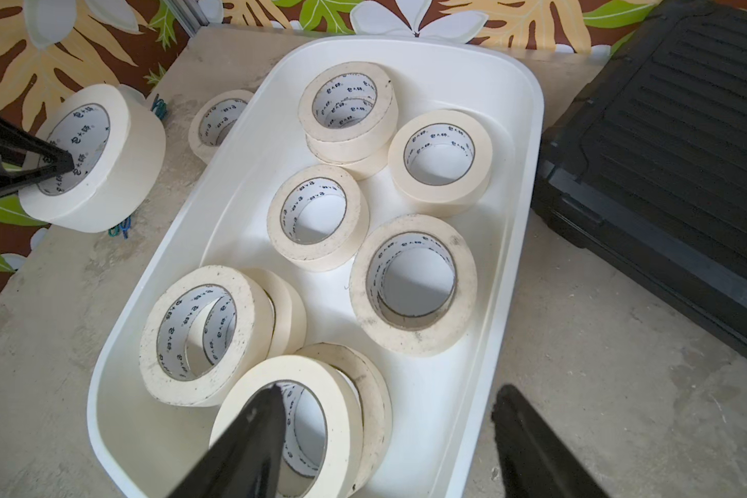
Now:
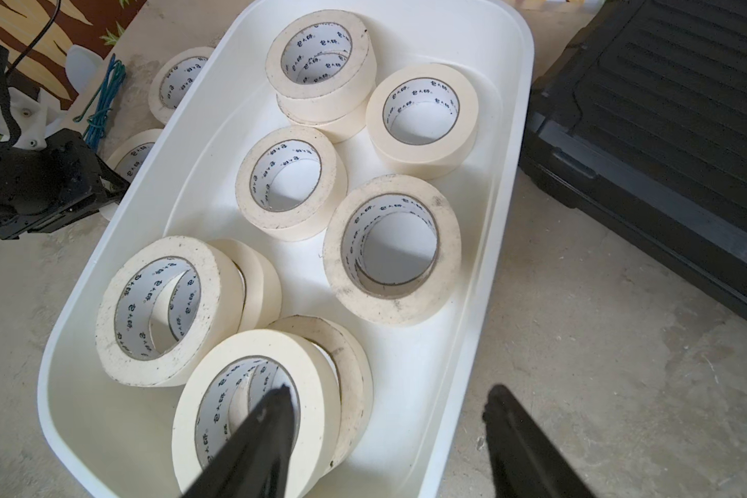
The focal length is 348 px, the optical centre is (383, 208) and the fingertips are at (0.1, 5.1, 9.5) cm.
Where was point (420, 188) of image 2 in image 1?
[439, 227]
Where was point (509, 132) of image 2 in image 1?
[521, 176]
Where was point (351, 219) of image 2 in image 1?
[375, 254]
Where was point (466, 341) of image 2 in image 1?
[482, 373]
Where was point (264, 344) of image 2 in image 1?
[294, 369]
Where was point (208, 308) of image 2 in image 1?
[243, 334]
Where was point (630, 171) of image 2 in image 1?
[634, 218]
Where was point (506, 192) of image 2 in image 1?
[519, 233]
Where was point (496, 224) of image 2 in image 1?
[510, 263]
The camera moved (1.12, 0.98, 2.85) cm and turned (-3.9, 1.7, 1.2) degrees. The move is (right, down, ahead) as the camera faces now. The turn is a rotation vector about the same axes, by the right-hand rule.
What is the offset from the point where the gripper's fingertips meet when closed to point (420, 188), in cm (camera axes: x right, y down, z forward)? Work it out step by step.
In image 1: (439, 227)
Lens distortion: small, but non-square pixels can throw off triangulation
Estimated depth ≈ 28.8 cm
Right of the camera = (x - centre x) × depth / focal length = (420 - 383) × 28.8 / 348 = 3.1 cm
Down from the camera = (y - centre y) × depth / focal length = (188 - 208) × 28.8 / 348 = -1.7 cm
Offset = (right, down, depth) - fingertips = (3.1, -1.7, 28.8) - (0.1, 5.1, 9.5) = (3.0, -6.8, 19.3) cm
Between the fingers? no
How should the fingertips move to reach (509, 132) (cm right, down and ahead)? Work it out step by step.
In image 1: (521, 176)
Lens distortion: small, but non-square pixels can throw off triangulation
Estimated depth ≈ 27.7 cm
Right of the camera ≈ 10.0 cm
Down from the camera ≈ -5.7 cm
Offset = (right, down, depth) - fingertips = (10.0, -5.7, 27.7) - (0.1, 5.1, 9.5) = (9.9, -10.8, 18.2) cm
Between the fingers? no
